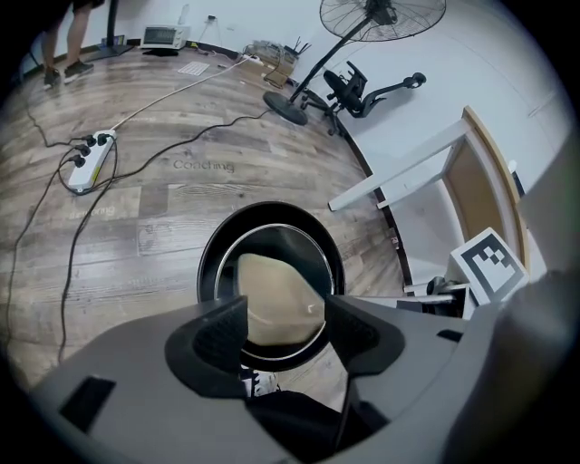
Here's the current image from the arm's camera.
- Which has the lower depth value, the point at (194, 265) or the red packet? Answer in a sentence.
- I can't see the red packet here.
- What's the length of the vector from the black trash bin at (211, 264) to the point at (347, 188)? Round it. Answer in a sentence.
- The distance of the black trash bin at (211, 264) from the point at (347, 188) is about 106 cm.
